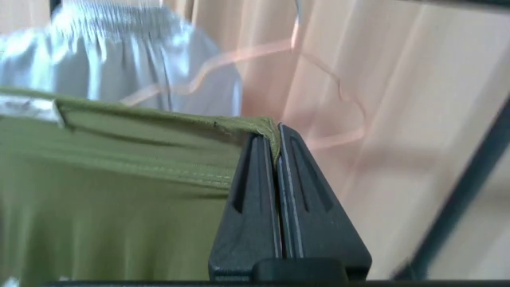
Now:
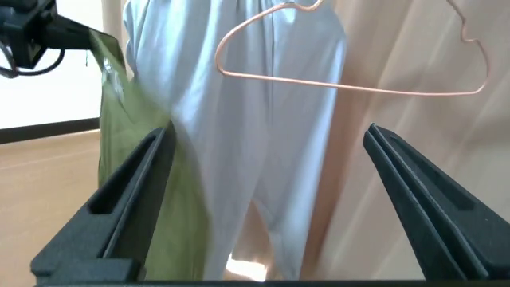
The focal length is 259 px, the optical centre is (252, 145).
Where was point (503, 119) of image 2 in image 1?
[378, 153]
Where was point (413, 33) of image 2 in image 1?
[303, 80]
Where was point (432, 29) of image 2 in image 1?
[317, 77]
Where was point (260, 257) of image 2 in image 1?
out of view
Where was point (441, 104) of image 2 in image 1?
[332, 142]
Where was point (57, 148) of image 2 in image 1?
out of view
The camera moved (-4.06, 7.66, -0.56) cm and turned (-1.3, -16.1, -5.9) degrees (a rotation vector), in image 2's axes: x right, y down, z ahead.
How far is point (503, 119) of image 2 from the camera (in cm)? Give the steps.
In image 1: (378, 153)
Lens distortion: small
Corrected for the turn = (378, 153) rotated by (1.3, 16.1, 5.9) degrees = (484, 168)
Disparity in y = 168 - 119 = 49 px
Pixels from centre = 168 - 145 = 23 px
Depth = (focal length * move down - pixels from centre * move ahead) / disparity = (259 * 7.66 - 23 * (-0.56)) / 49 = (1983.94 - (-12.88)) / 49 = 1996.82 / 49 = 40.8 cm
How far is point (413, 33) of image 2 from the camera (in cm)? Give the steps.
In image 1: (303, 80)
Lens distortion: small
Corrected for the turn = (303, 80) rotated by (1.3, 16.1, 5.9) degrees = (394, 77)
Disparity in y = 77 - 33 = 44 px
Pixels from centre = 77 - 145 = -68 px
Depth = (focal length * move down - pixels from centre * move ahead) / disparity = (259 * 7.66 - (-68) * (-0.56)) / 44 = (1983.94 - 38.08) / 44 = 1945.86 / 44 = 44.2 cm
